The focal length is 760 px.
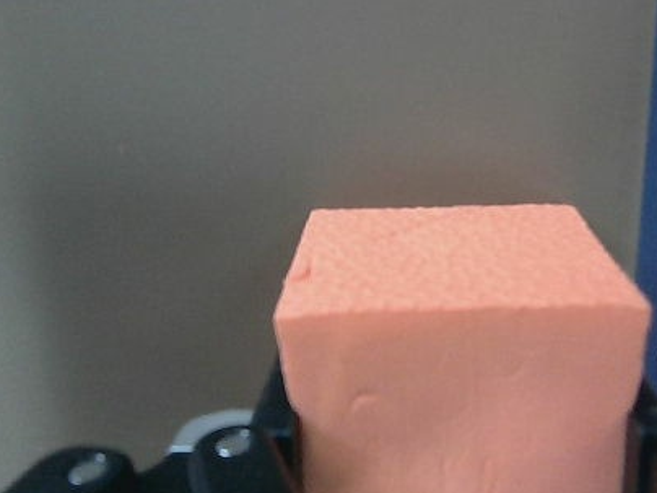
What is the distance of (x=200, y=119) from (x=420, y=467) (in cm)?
9.0

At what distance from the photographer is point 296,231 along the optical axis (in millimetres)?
178

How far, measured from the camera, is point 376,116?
167 mm

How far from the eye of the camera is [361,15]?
16.1cm

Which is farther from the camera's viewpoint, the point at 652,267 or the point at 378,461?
the point at 652,267

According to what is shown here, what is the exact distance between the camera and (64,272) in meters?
0.186

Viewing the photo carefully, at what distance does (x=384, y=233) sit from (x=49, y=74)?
84 mm

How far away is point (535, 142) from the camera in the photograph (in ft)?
0.544

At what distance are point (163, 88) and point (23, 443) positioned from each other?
0.098m

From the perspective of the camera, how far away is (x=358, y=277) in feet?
0.426

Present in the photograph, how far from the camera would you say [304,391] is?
0.405 ft

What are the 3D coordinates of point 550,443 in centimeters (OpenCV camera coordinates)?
(3.6, 3.2, 12.3)

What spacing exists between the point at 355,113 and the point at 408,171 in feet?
0.059

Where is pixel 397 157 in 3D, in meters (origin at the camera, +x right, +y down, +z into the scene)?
(0.016, -0.020, 0.170)

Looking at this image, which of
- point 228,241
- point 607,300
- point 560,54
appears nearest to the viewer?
point 607,300

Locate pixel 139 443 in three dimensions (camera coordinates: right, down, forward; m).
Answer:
(-0.047, 0.049, 0.198)

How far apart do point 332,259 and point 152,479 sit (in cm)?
4.8

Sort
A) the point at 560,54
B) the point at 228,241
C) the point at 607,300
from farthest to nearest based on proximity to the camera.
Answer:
the point at 228,241, the point at 560,54, the point at 607,300

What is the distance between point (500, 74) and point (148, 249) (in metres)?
0.090

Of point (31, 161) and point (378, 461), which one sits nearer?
point (378, 461)

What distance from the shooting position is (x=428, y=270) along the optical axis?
0.430ft

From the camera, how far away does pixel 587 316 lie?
0.116m

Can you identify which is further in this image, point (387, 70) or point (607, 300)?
point (387, 70)
